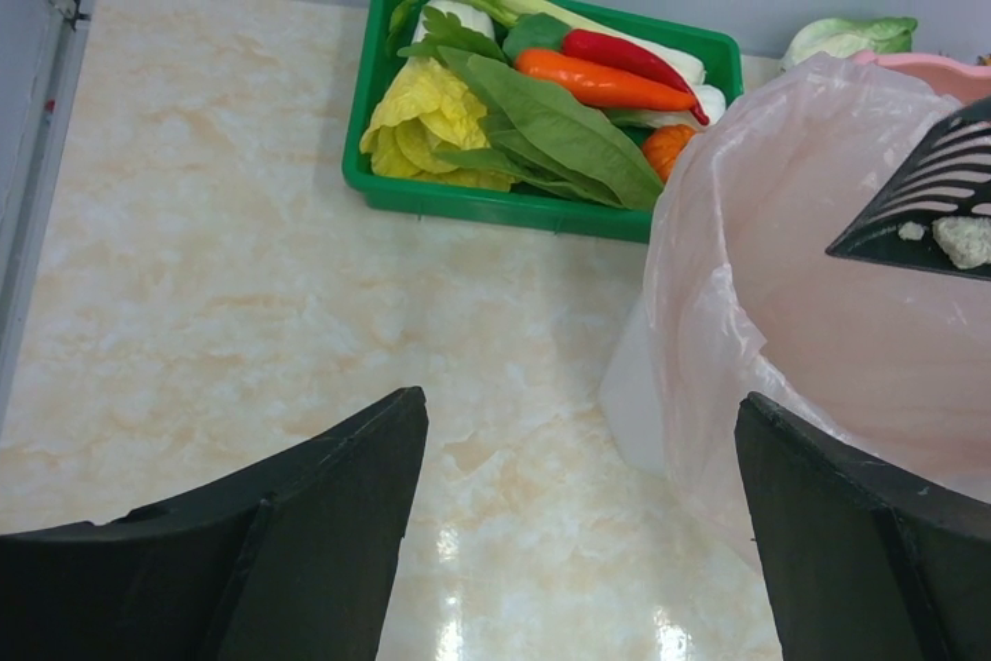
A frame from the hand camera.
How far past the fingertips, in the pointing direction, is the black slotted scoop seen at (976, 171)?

11.2 cm

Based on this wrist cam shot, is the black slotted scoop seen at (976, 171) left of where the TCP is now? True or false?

false

